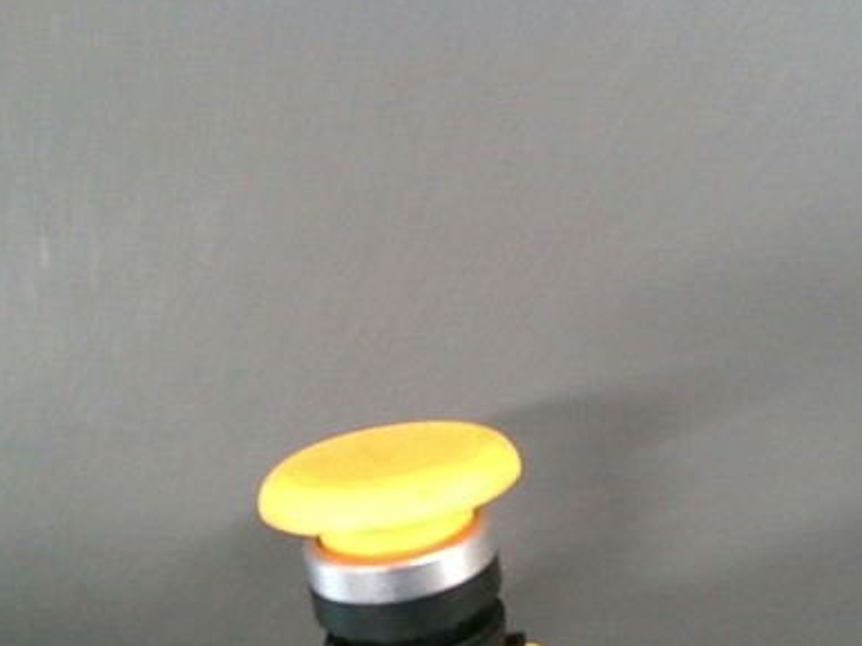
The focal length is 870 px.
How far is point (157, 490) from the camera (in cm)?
19.7
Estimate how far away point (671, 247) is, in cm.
19.1
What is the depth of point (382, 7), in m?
0.18
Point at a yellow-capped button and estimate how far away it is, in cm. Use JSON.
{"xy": [394, 492], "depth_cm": 12.2}
